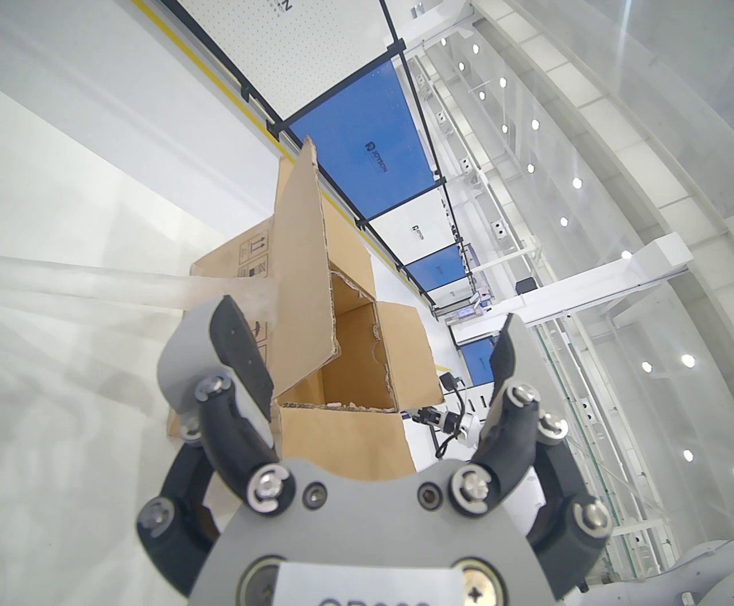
> When you look at this picture and think about how far things are from the camera, which would you say is nearer, pixel (115,221) or pixel (604,283)?
A. pixel (115,221)
B. pixel (604,283)
A
> Any idea how far pixel (639,81) is from pixel (604,283)?
A. 3.36 metres
B. 2.12 metres
C. 5.34 metres
D. 1.33 metres
A
> From the camera's point of view, how much farther is pixel (639,81) than pixel (96,542)?
A. 10.09 metres
B. 6.09 metres
C. 3.67 metres
D. 2.21 metres
C
